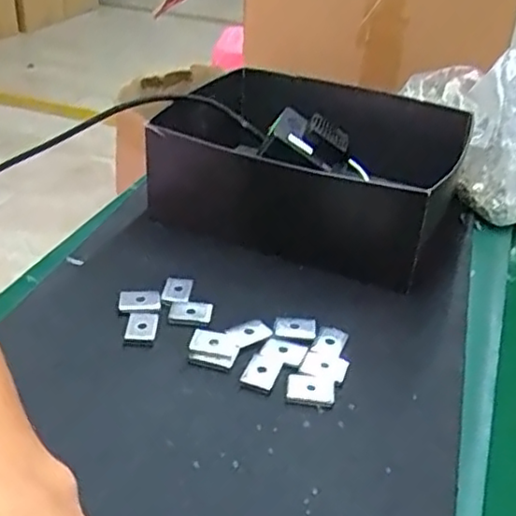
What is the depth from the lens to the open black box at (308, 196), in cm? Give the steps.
Edge pixels: (152, 120), (446, 206)
Physical size across the view ~ 27.8 cm
Apparent size = sqrt((446 - 152)**2 + (206 - 120)**2) = 306 px
Focal length ~ 670 px
Distance = focal length * physical size / apparent size = 670 * 27.8 / 306 = 60.9 cm
